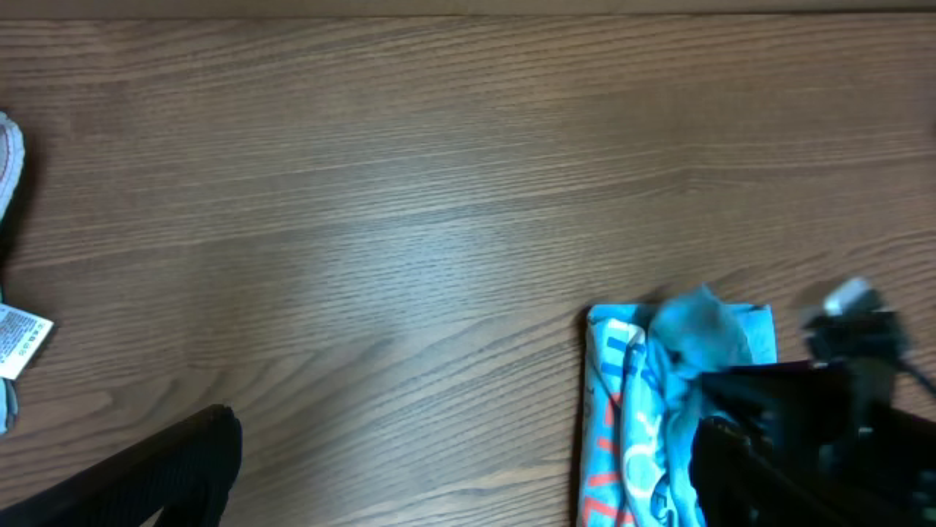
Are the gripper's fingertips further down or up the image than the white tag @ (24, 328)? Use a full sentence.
In the image, the gripper's fingertips appear further down.
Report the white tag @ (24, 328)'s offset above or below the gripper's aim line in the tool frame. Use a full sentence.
The gripper's vertical error to the white tag @ (24, 328), expressed in its own frame, is 8.4 cm down.
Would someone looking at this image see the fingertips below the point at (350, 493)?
No.
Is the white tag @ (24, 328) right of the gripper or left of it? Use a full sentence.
With the gripper as reference, the white tag @ (24, 328) sits to the left.
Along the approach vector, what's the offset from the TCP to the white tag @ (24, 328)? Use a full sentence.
The approach-axis offset between the TCP and the white tag @ (24, 328) is 16.1 cm.
